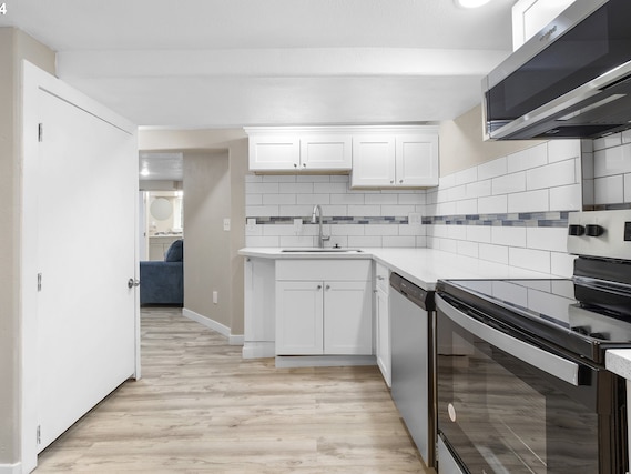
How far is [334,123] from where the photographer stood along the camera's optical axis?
314 cm

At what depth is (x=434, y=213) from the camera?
3.44 meters

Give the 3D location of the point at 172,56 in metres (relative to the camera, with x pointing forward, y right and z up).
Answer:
(2.05, -0.77, 0.97)

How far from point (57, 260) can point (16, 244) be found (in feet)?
0.89

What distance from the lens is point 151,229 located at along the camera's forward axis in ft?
30.2

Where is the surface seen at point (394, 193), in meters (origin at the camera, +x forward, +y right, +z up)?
(3.64, 0.75, 0.41)

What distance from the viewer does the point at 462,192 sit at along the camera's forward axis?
283 cm

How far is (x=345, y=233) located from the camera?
3.65 metres

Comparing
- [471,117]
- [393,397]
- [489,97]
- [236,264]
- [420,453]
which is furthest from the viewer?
[236,264]

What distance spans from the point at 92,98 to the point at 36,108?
0.55 meters

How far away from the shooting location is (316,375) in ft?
9.52

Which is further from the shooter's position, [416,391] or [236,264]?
[236,264]

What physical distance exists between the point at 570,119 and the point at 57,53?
7.93ft

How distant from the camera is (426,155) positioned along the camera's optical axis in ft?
11.0

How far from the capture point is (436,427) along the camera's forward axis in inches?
63.0

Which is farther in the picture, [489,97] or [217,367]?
[217,367]

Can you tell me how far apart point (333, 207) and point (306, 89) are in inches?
59.5

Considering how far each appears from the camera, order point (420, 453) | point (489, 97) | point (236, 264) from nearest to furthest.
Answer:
point (489, 97) → point (420, 453) → point (236, 264)

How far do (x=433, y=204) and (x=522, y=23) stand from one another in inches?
81.4

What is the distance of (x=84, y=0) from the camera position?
1597 millimetres

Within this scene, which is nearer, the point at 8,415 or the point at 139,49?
the point at 8,415

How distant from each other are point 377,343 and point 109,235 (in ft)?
6.62

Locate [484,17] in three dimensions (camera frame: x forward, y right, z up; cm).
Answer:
(176, 77, 100)
